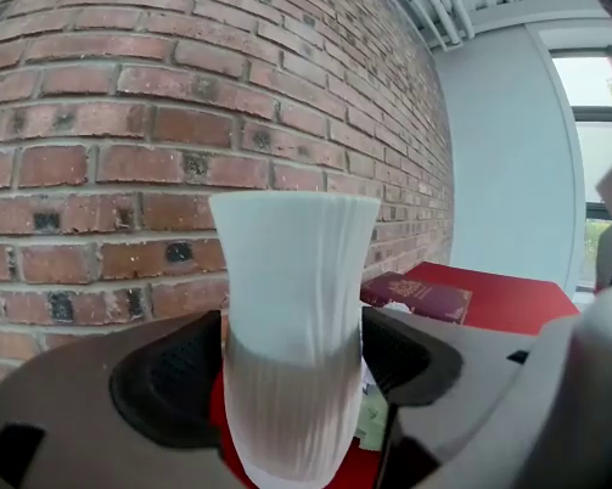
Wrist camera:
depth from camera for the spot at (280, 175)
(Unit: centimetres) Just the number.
28.2
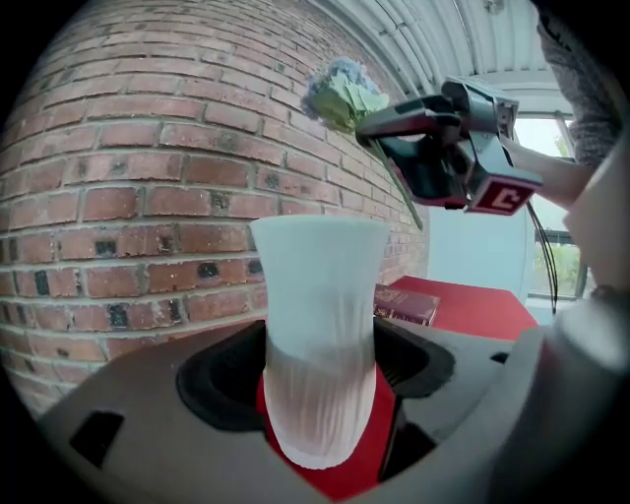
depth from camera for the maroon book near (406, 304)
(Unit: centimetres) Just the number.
33.2
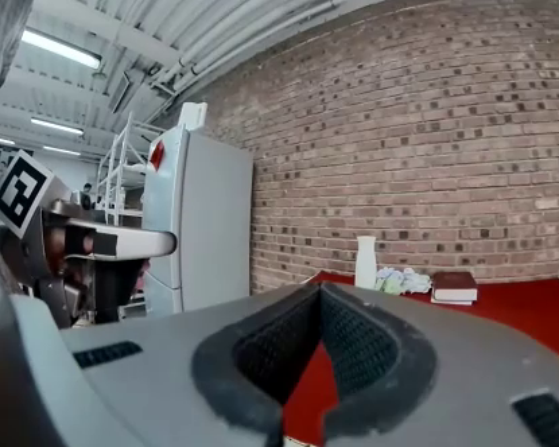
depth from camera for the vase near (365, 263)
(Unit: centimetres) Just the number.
79.1
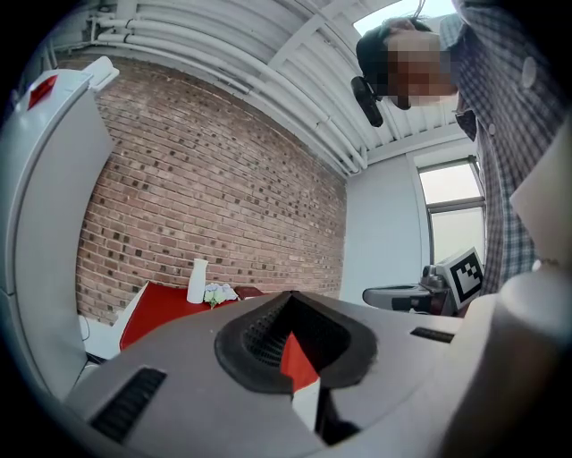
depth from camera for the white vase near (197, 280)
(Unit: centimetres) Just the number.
62.0
